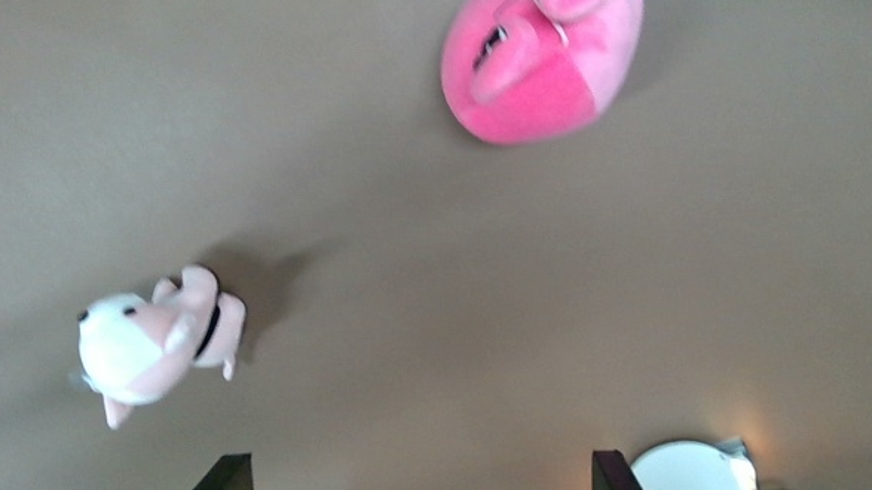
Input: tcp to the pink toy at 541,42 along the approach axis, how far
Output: Around 0.285 meters forward.
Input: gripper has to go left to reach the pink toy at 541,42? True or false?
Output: False.
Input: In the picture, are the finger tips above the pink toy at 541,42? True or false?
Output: False.
